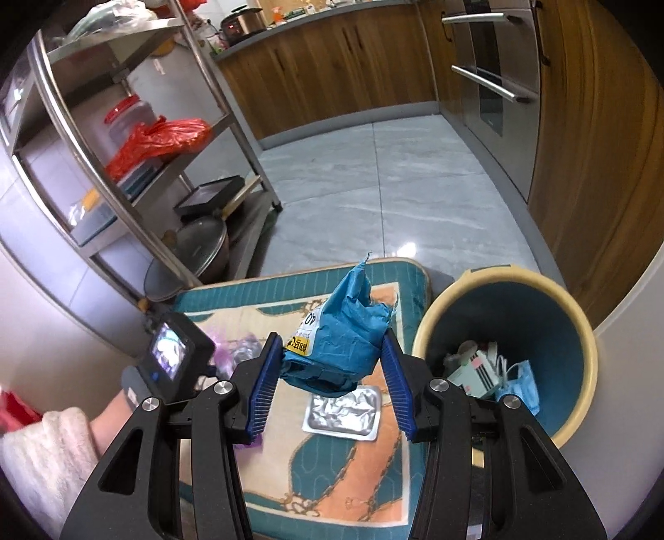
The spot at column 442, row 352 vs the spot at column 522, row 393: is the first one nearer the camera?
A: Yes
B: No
B: No
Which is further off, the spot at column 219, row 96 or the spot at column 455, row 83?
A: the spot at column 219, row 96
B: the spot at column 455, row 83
B: the spot at column 455, row 83
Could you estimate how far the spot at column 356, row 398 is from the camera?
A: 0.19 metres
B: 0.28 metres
B: 0.28 metres
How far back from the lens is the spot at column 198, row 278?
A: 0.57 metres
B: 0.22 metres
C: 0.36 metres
A: 0.57 metres
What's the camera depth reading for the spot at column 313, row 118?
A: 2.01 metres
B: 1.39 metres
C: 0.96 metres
B: 1.39 metres
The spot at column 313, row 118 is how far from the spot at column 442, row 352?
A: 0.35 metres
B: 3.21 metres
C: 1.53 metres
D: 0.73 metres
C: 1.53 metres
